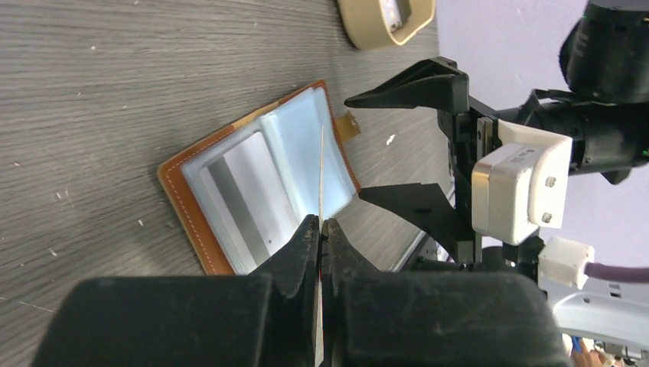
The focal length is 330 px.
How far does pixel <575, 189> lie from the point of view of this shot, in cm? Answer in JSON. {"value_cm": 59.2}
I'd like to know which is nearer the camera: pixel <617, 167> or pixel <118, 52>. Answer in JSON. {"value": "pixel <118, 52>"}
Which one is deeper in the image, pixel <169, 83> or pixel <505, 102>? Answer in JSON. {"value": "pixel <505, 102>"}
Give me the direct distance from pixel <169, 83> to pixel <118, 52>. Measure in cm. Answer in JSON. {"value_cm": 2.6}
